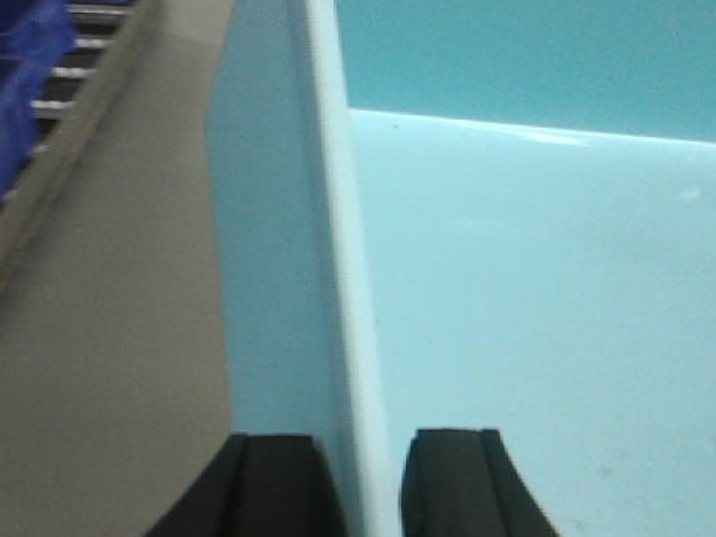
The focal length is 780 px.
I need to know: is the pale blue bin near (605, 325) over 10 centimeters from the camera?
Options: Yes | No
Yes
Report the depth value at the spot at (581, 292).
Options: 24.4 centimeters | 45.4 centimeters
24.4 centimeters
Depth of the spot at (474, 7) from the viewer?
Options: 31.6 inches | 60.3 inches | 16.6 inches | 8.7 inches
8.7 inches
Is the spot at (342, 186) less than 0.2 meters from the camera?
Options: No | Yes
Yes
